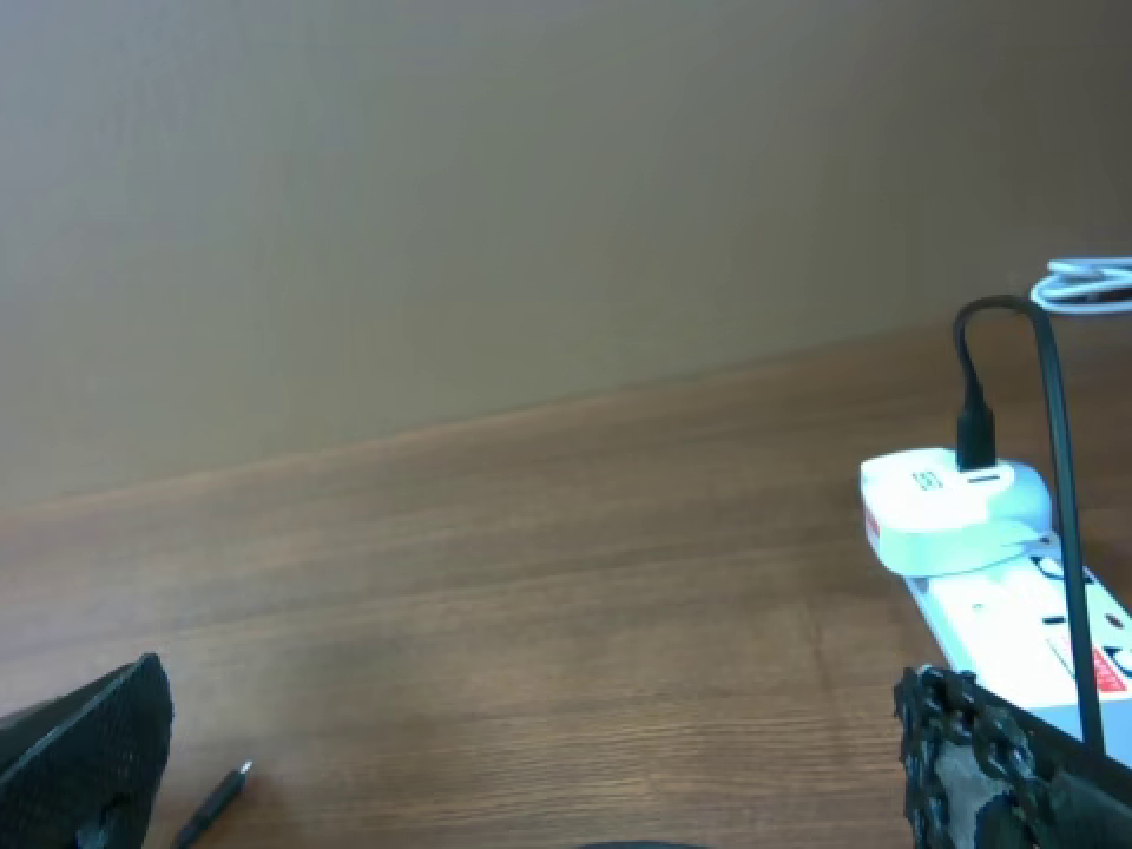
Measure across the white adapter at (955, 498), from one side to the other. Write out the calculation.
Physical span ≈ 5.5 cm
Opposite edges: (947, 449), (967, 570)
Span in pixels = √((967 - 947)² + (570 - 449)²) = 123 px
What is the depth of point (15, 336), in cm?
64.0
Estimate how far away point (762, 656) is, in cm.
34.0
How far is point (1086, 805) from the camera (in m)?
0.07
